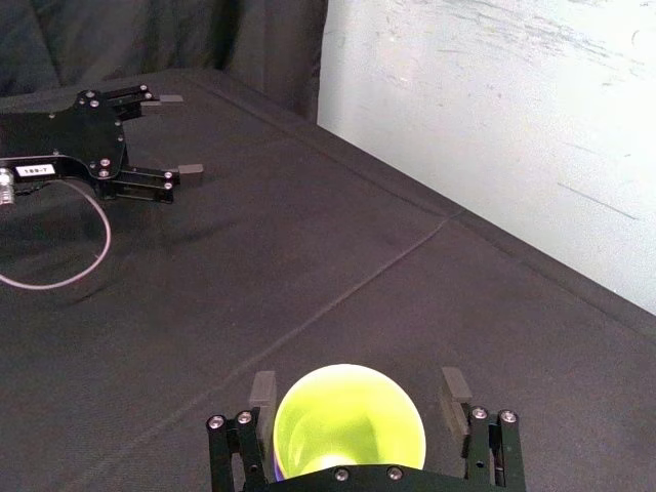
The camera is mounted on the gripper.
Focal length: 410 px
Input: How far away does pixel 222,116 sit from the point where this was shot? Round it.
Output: 61 centimeters
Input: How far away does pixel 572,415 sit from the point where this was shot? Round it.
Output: 30 centimeters
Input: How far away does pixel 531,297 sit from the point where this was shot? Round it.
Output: 38 centimeters
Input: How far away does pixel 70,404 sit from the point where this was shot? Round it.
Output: 27 centimeters
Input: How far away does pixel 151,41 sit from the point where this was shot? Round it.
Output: 70 centimeters
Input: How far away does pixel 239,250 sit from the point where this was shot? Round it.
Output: 40 centimeters
